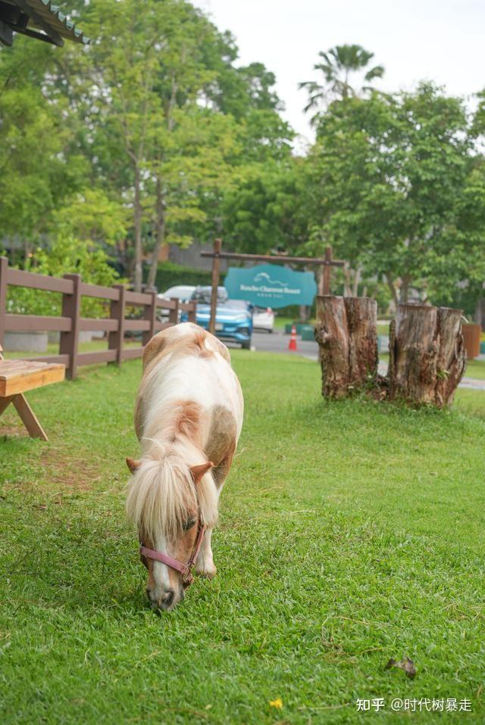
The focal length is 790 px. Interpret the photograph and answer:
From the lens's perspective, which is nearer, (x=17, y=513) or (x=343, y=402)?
(x=17, y=513)

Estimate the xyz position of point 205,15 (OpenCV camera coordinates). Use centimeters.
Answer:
(-113, -1068, 2419)

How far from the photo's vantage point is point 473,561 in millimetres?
4148

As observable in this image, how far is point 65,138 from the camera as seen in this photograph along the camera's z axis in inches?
970

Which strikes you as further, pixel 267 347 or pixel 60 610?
pixel 267 347

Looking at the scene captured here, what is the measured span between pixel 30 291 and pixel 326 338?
937 cm

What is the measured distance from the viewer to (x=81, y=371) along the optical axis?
12.1 m

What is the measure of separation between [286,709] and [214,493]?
101 centimetres

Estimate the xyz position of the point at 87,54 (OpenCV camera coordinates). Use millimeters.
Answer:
(-4599, -9142, 23359)

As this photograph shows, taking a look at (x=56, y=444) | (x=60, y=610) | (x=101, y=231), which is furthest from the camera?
(x=101, y=231)

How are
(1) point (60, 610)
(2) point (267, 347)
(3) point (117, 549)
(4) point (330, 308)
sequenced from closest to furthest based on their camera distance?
(1) point (60, 610) → (3) point (117, 549) → (4) point (330, 308) → (2) point (267, 347)

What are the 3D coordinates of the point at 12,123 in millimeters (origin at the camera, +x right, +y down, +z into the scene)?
(-6607, -6868, 22609)

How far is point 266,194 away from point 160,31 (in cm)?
1552

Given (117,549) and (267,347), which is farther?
(267,347)

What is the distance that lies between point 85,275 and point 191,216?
7669mm

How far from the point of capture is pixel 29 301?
1581 centimetres

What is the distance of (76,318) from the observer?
10469 mm

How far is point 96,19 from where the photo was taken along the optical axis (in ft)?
72.9

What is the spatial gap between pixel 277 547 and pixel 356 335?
177 inches

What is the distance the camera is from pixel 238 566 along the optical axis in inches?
158

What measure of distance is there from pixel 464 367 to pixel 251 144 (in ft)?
111

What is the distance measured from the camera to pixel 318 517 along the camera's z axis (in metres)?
4.98

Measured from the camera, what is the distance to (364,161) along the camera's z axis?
75.4 feet
